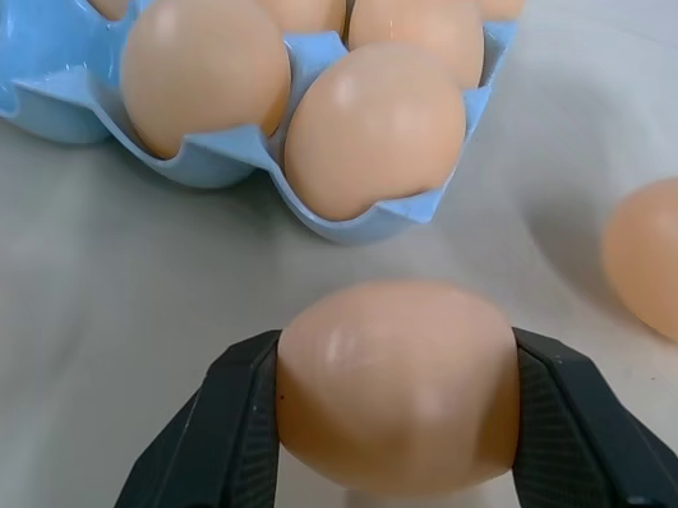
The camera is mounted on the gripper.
Could you tell me the width of the loose egg at (396, 384)? No need to be exact. Write numbers in words.
forty millimetres

